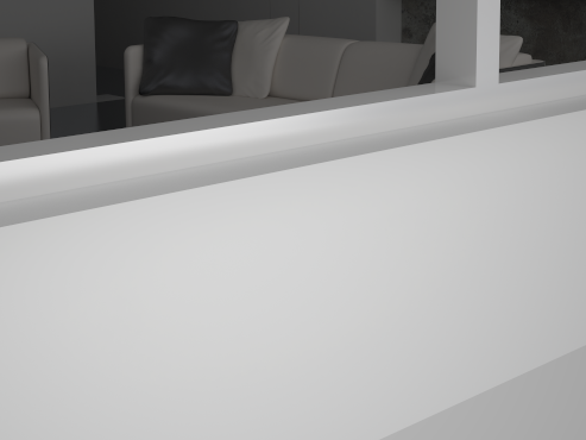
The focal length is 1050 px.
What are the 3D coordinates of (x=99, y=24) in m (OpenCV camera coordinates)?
(-2.00, -2.00, 10.55)

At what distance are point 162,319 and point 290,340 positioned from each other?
385mm

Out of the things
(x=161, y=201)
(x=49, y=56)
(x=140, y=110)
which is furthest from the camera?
(x=49, y=56)

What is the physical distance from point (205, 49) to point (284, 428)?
3.79m

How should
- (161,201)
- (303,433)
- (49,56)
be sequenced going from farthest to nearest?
(49,56), (303,433), (161,201)

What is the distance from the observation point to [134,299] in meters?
2.12

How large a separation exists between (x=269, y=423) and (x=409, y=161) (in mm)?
718

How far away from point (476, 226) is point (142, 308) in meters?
1.09

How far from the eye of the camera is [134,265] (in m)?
2.11

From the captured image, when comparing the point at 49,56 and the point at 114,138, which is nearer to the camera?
the point at 114,138

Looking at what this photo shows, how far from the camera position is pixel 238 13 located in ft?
29.3

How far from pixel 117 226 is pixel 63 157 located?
0.49 metres

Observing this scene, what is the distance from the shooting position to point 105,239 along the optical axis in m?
2.04

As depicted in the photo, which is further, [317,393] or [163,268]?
[317,393]

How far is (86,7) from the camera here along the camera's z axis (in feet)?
26.2

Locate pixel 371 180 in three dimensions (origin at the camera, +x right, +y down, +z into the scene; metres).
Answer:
(0.19, -0.10, 2.54)

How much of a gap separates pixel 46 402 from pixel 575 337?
1.85m

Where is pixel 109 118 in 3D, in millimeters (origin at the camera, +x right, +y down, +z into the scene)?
(-1323, -729, 7482)

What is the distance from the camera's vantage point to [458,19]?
2240mm

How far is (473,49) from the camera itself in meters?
2.23

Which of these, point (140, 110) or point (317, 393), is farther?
point (140, 110)

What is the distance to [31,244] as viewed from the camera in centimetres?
193

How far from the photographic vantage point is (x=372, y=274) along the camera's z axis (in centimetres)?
261
